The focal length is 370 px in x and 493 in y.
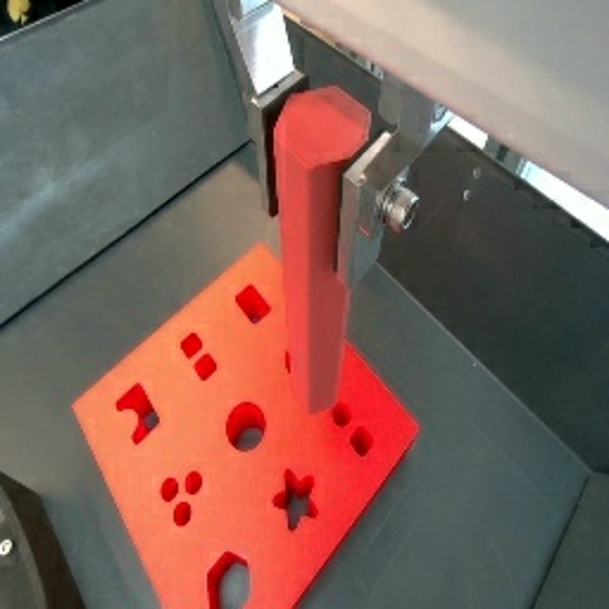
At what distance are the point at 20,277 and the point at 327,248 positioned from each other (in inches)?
18.22

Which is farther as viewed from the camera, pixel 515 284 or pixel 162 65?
pixel 162 65

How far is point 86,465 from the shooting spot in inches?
14.72

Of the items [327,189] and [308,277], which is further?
[308,277]

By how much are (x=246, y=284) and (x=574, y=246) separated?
11.96 inches

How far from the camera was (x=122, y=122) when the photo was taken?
1.546 feet

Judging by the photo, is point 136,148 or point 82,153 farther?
point 136,148

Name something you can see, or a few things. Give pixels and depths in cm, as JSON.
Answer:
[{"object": "bar", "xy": [319, 298], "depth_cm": 15.7}]

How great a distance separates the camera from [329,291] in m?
0.156

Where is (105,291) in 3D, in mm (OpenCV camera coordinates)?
(-242, -12, 465)

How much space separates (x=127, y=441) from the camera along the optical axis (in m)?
0.334

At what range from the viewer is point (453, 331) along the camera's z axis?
1.440 feet

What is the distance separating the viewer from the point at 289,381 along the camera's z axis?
361 millimetres

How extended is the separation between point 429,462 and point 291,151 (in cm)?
33.4

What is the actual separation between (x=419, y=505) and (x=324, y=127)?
1.064 feet

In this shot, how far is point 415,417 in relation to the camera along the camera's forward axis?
1.306 ft

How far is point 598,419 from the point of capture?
34.8 centimetres

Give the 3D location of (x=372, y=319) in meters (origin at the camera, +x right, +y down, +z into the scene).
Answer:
(0.090, 0.014, 0.451)
